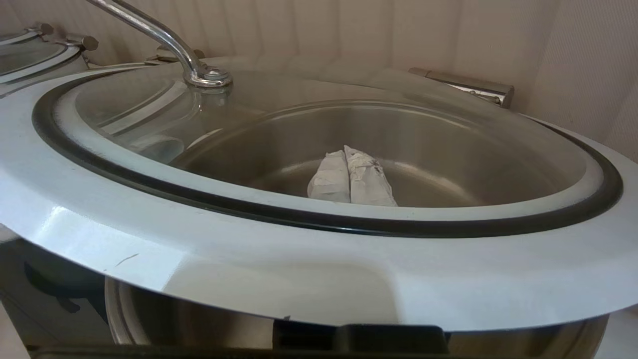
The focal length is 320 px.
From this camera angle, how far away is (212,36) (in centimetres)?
58.9

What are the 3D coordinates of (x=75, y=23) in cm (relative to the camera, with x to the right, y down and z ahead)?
(-69.6, -44.6, 89.6)

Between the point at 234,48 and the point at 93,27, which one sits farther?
the point at 93,27

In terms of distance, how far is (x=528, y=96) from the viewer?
32.1 centimetres

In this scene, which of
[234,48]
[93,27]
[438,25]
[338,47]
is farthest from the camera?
[93,27]

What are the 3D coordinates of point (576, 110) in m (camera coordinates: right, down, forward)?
(0.243, -0.067, 0.302)

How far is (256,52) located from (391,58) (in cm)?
25.5

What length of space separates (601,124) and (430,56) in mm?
177

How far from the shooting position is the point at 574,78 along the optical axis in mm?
291

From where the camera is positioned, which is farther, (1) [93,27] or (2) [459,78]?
(1) [93,27]

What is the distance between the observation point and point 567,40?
281 mm

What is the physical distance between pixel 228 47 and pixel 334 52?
23.6 centimetres

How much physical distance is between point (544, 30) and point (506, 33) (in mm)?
30

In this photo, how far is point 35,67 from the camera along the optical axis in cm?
65.9

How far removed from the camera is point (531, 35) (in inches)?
11.63

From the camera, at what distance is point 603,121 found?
293 mm

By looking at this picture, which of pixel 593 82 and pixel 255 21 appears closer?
pixel 593 82

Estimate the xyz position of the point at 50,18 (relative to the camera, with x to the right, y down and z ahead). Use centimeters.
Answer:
(-83.4, -49.9, 97.7)

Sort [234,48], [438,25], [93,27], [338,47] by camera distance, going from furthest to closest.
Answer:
[93,27] → [234,48] → [338,47] → [438,25]

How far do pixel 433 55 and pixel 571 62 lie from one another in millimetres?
129

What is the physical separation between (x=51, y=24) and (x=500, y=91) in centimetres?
128.8

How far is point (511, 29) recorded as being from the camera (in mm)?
303

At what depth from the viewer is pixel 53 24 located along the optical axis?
979 millimetres
